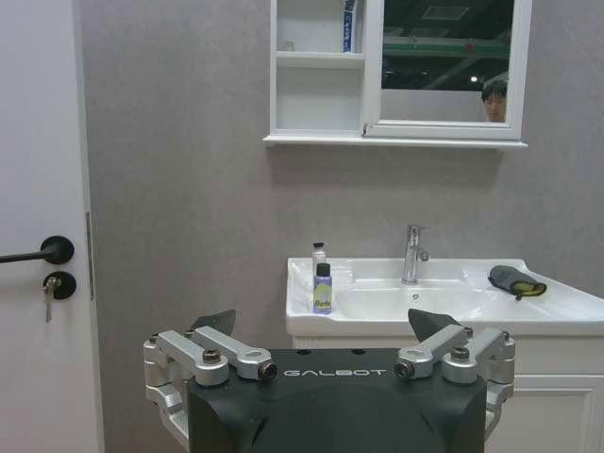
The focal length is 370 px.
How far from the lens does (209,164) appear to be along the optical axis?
119.3 centimetres

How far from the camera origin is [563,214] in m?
1.25

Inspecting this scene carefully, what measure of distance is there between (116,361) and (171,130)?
2.667 feet

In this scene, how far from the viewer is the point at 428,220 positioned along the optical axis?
1.24 meters

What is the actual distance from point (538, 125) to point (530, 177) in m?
0.17

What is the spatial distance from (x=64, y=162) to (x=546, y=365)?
1066 millimetres

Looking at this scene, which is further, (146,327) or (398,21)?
(146,327)

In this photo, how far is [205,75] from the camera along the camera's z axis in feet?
3.80

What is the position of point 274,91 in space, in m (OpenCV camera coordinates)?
(-0.088, -0.408, 1.069)

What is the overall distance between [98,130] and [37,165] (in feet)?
1.98

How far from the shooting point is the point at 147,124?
117.1 centimetres

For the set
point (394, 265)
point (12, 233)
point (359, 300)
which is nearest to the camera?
point (12, 233)

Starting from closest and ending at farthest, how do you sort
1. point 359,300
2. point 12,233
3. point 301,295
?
point 12,233 < point 301,295 < point 359,300

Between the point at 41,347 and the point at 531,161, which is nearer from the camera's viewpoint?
the point at 41,347

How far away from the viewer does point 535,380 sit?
32.46 inches

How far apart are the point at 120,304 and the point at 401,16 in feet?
4.16

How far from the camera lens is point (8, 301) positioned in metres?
0.65

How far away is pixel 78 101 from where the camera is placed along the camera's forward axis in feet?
2.08

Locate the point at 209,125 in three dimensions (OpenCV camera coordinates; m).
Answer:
(-0.305, -0.338, 1.179)

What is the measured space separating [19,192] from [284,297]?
81.1cm

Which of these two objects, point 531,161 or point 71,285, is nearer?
point 71,285

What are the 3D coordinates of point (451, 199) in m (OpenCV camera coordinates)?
(0.491, -0.107, 1.229)

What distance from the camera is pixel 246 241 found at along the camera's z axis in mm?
1228
